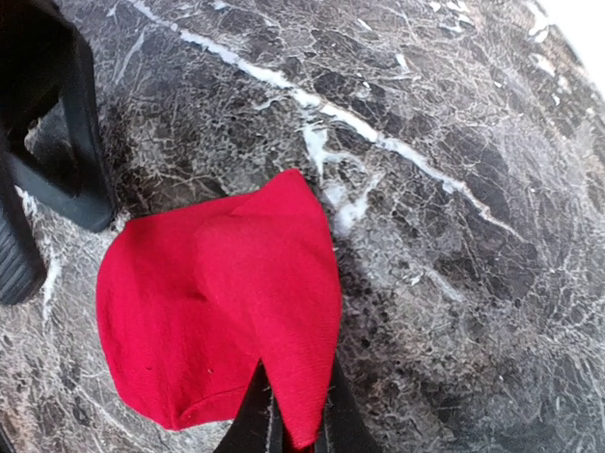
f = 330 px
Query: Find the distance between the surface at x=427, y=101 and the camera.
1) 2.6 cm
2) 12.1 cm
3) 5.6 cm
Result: 2
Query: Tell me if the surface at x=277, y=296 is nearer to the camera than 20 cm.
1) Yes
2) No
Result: 1
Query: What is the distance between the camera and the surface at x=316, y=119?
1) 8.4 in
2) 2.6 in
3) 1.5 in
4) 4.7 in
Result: 4
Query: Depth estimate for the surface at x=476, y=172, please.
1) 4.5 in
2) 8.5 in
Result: 1
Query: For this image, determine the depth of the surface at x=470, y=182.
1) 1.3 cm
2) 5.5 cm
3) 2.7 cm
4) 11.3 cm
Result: 4
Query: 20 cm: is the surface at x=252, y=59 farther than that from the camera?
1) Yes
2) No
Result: 2
